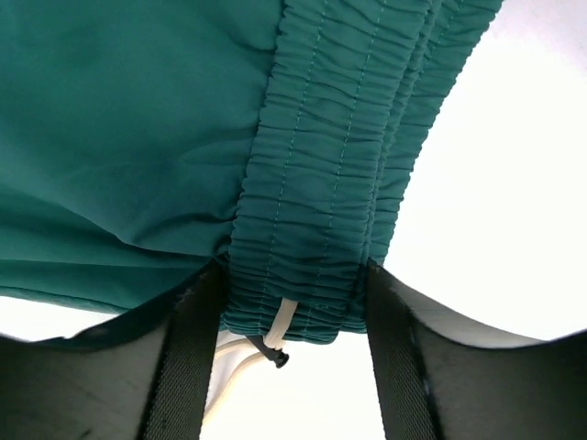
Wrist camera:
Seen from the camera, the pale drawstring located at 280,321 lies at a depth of 13 cm.
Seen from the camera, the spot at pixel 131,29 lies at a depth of 12 cm.
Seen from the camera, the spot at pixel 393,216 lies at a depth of 16 cm.
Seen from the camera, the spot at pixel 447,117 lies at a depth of 18 cm.
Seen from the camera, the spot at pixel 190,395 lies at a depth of 10 cm.
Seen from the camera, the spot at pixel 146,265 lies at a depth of 15 cm.
